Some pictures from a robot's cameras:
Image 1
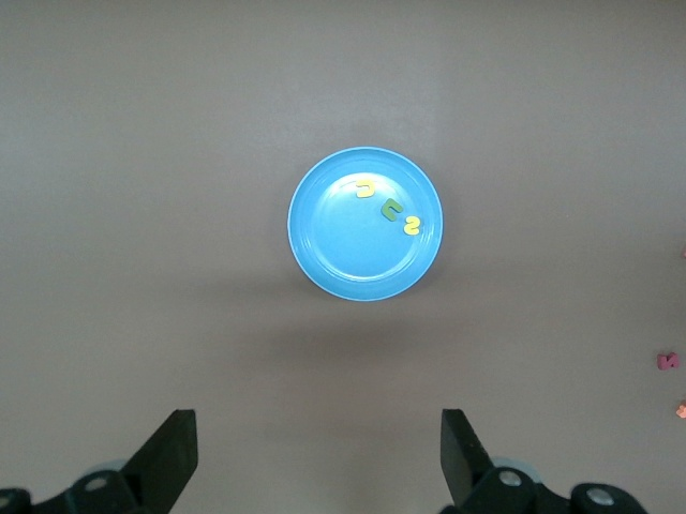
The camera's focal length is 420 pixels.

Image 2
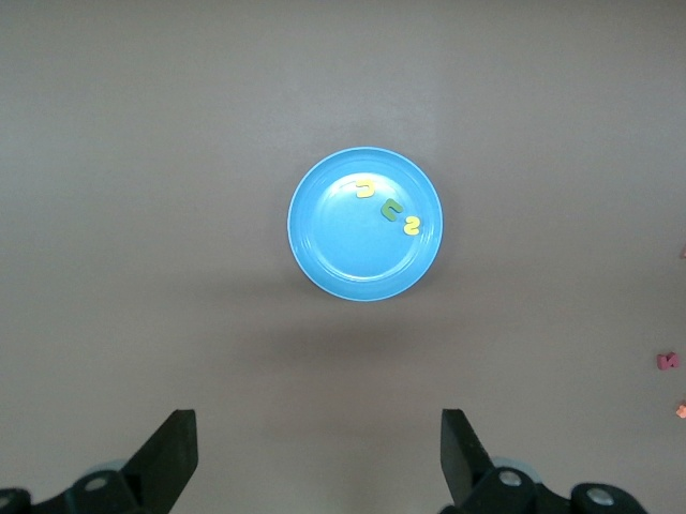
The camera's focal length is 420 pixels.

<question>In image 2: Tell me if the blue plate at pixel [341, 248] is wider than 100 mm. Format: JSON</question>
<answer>{"value": true}</answer>
